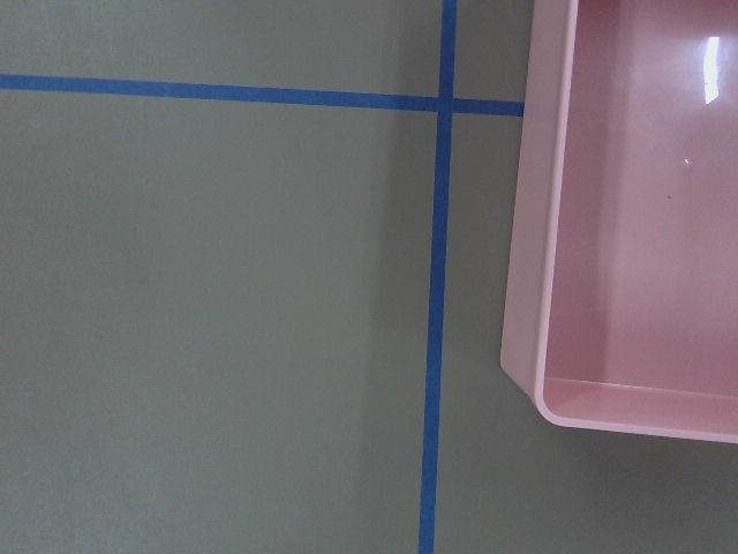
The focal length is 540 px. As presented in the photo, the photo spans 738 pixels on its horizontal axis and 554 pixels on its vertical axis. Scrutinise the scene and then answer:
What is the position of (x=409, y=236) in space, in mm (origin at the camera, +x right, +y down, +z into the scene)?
(27, -29, 357)

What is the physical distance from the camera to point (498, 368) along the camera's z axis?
1.164ft

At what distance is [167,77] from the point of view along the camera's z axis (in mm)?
358

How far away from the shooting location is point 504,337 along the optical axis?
0.346 m

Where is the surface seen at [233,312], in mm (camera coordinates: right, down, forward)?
(-90, 21, 353)

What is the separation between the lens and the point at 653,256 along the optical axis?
357 mm

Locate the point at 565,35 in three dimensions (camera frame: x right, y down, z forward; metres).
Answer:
(0.098, -0.122, 0.268)

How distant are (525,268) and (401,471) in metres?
0.155

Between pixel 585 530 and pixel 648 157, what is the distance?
251 millimetres

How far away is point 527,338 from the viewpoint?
11.05 inches

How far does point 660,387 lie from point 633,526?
0.308 ft

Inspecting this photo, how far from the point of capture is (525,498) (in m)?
0.352

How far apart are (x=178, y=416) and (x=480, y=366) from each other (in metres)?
0.201

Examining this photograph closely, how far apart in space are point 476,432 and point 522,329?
94 millimetres

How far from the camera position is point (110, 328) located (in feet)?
1.152

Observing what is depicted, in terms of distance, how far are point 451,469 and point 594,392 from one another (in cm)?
10.3

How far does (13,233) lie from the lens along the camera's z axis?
13.86 inches

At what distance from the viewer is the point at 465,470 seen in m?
0.352
